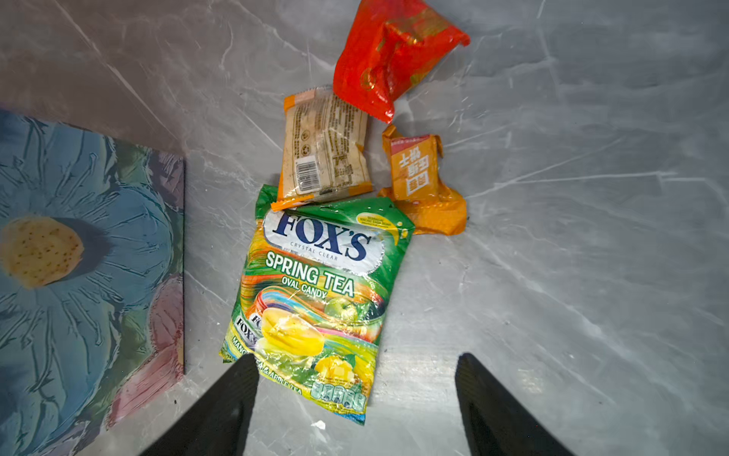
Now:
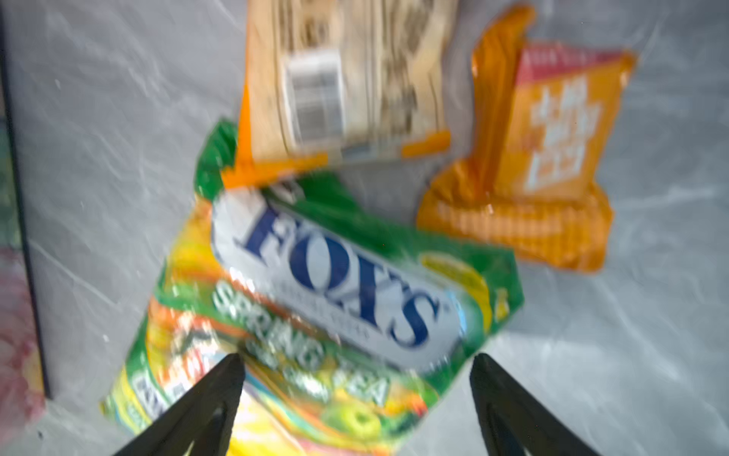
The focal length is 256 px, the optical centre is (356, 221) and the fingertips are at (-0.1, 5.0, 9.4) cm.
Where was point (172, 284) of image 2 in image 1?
[250, 264]
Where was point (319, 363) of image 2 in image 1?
[318, 279]
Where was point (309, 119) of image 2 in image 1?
[305, 181]
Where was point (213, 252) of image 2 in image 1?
[265, 239]
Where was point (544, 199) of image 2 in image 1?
[420, 198]
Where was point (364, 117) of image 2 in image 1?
[328, 179]
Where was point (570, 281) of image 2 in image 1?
[460, 241]
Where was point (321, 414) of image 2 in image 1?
[325, 309]
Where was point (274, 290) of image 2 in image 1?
[292, 247]
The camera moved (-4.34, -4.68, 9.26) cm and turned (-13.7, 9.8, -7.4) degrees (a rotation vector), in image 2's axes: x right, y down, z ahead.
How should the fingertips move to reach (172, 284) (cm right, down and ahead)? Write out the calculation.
In image 1: (250, 264)
Lens distortion: small
With the camera's turn undone = (250, 264) rotated by (13.7, -9.8, 7.4) degrees = (194, 185)
Shift in y = 185 - 284 = -99 px
Pixels from centre = 185 - 221 = -36 px
Depth = (focal length * move down - pixels from centre * move ahead) / shift = (256 * (-4.68) - (-36) * 9.26) / (-99) = (-1198.08 - (-333.36)) / (-99) = -864.72 / (-99) = 8.7 cm
Right of the camera: about -6.3 cm
Down from the camera: about 2.0 cm
Offset = (right, down, depth) - fingertips = (-6.3, 2.0, 8.7) - (-0.1, 5.0, 9.4) = (-6.2, -3.0, -0.7) cm
Between the fingers? no
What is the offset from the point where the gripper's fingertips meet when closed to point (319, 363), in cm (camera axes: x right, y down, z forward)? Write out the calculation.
In image 1: (318, 279)
Lens distortion: small
With the camera's turn undone = (318, 279) rotated by (13.7, -9.8, 7.4) degrees = (270, 210)
Shift in y = 210 - 363 = -153 px
Pixels from centre = 210 - 221 = -11 px
Depth = (focal length * move down - pixels from centre * move ahead) / shift = (256 * (-4.68) - (-11) * 9.26) / (-153) = (-1198.08 - (-101.86)) / (-153) = -1096.22 / (-153) = 7.2 cm
Right of the camera: about -1.0 cm
Down from the camera: about 3.7 cm
Offset = (right, down, depth) - fingertips = (-1.0, 3.7, 7.2) - (-0.1, 5.0, 9.4) = (-0.9, -1.3, -2.2) cm
Between the fingers? no
